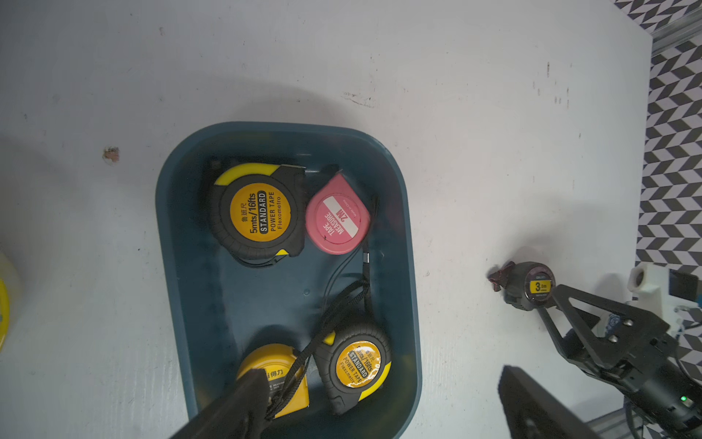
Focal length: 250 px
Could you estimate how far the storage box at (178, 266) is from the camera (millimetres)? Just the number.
148
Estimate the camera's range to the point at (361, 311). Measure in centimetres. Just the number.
25.4
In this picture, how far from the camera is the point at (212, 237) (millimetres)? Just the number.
206
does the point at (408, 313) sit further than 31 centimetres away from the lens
no
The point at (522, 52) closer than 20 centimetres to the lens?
no
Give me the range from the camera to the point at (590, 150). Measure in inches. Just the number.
17.3
